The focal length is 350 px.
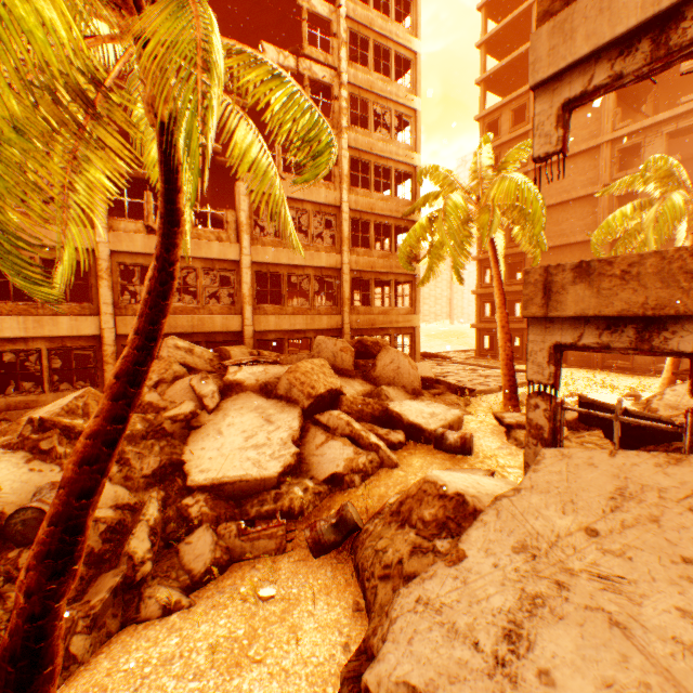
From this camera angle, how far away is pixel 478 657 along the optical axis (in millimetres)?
2084

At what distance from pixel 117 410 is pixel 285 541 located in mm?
4357

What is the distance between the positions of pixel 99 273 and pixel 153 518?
10122mm

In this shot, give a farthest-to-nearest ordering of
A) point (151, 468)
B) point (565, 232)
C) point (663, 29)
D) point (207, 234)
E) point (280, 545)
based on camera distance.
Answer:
point (565, 232), point (207, 234), point (151, 468), point (280, 545), point (663, 29)

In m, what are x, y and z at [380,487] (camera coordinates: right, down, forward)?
(0.71, 2.95, 7.23)

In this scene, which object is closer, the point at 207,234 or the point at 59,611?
the point at 59,611

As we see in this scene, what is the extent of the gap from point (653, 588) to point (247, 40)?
3015 cm

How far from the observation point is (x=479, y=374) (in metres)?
19.7

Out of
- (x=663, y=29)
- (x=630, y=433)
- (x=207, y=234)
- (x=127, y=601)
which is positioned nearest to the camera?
(x=663, y=29)

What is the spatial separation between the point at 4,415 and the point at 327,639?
495 inches

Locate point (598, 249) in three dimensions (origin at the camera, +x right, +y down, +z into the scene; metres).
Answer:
(12.15, -4.68, 16.72)

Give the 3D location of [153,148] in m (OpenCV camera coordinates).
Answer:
(-2.76, -2.82, 4.94)

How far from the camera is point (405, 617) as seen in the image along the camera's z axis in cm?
241

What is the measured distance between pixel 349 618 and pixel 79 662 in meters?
3.18

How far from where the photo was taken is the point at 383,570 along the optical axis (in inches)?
180

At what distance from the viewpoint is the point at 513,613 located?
2262 millimetres

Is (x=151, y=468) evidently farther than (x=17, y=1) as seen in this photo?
Yes

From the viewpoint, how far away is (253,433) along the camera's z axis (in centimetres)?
850

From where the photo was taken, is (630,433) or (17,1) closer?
(17,1)

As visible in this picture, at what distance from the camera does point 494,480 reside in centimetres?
560

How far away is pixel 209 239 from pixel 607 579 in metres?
15.1

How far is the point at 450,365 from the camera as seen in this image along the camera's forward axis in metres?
23.3

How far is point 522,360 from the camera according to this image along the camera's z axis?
1132 inches
